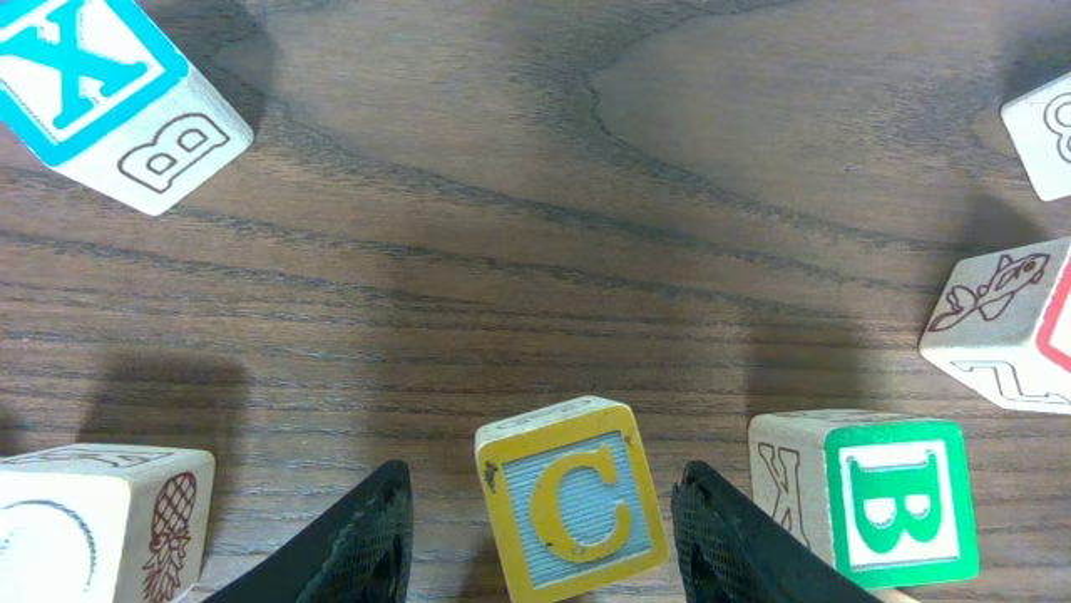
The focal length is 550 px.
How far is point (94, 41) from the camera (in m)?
0.096
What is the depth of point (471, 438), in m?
0.125
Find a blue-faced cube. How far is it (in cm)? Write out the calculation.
Position in the image: (571, 496)
Endpoints: (491, 520), (650, 476)
Size in pixels = √((650 − 491)² + (520 − 476)²) = 165 px
Real size ≈ 2.9 cm
Depth = focal length × real size ÷ size in pixels = 550 × 2.9 ÷ 165 = 9.7 cm
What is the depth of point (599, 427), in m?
0.097
